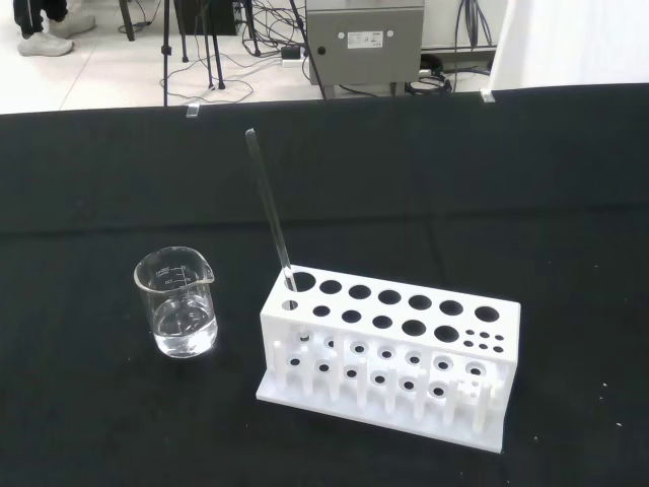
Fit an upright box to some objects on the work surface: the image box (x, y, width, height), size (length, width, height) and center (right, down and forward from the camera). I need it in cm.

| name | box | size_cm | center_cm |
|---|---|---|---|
| white test tube rack | [257, 266, 263, 187] | [22.6, 9.9, 9.1] | [5.8, 10.3, 58.3] |
| glass beaker | [134, 247, 84, 111] | [7.1, 6.8, 10.1] | [-14.6, 6.1, 63.2] |

